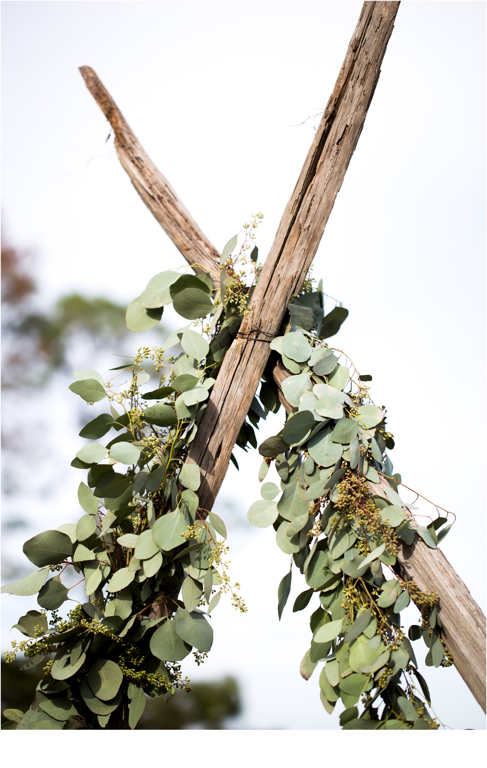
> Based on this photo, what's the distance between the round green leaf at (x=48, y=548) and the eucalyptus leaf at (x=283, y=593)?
approx. 326 millimetres
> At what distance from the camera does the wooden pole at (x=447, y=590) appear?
approx. 654 millimetres
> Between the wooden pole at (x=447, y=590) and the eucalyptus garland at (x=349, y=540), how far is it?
approx. 127 millimetres
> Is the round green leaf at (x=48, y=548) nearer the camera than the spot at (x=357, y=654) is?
no
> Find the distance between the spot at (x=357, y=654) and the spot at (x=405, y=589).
approx. 94 millimetres
